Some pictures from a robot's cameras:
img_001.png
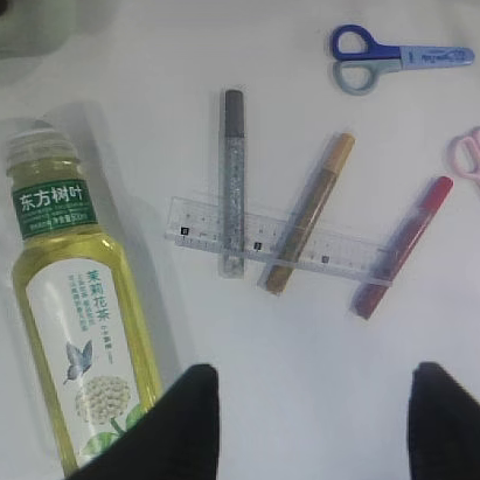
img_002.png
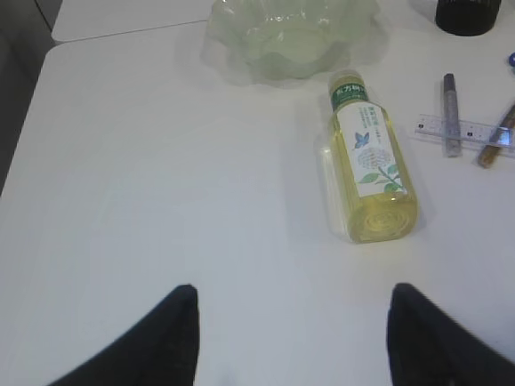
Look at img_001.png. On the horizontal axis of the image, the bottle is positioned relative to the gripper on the left.
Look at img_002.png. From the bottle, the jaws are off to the left as seen in the photo.
